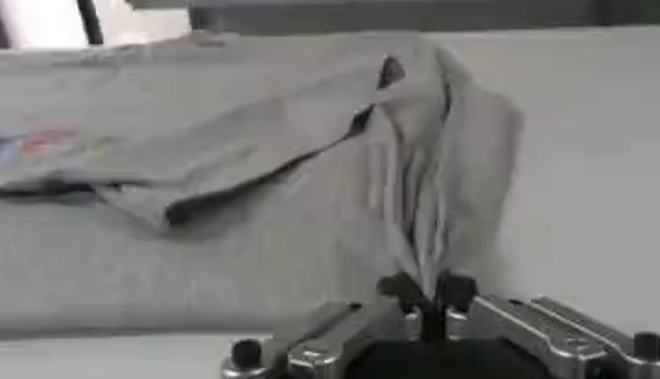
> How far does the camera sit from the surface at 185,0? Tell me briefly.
The surface at 185,0 lies at roughly 1072 millimeters from the camera.
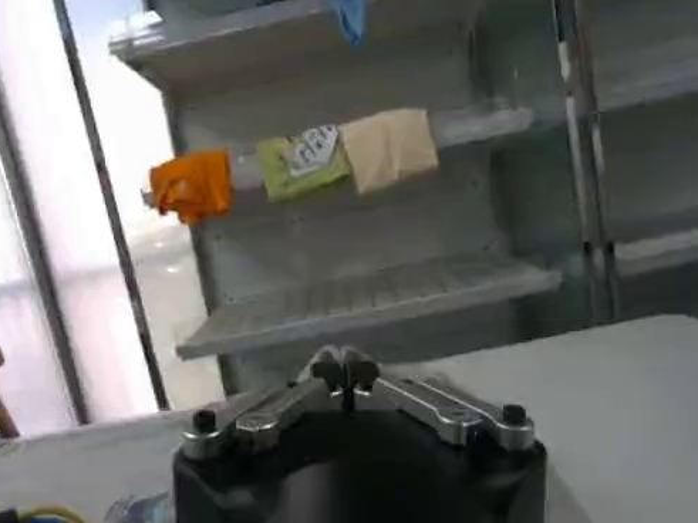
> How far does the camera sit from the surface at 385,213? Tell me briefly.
The surface at 385,213 lies at roughly 1431 millimeters from the camera.
